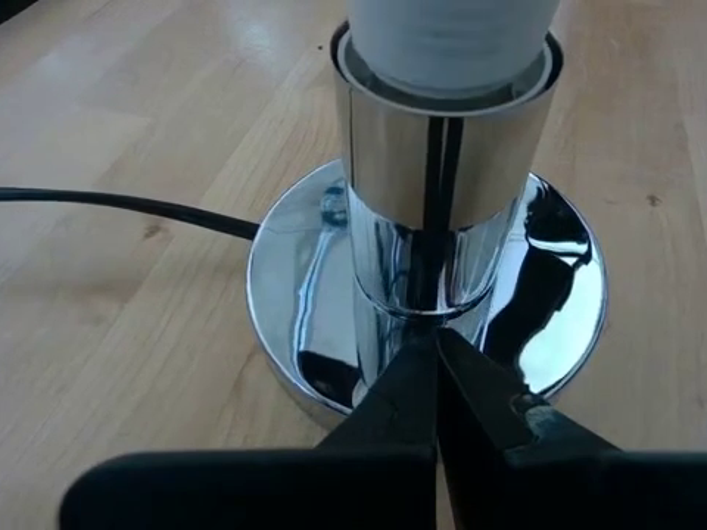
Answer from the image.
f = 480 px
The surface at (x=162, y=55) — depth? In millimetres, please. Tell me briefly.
Looks like 235 mm.
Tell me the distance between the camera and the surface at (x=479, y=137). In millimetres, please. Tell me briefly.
72 mm or so.
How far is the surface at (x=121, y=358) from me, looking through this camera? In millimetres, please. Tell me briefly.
Depth: 138 mm.
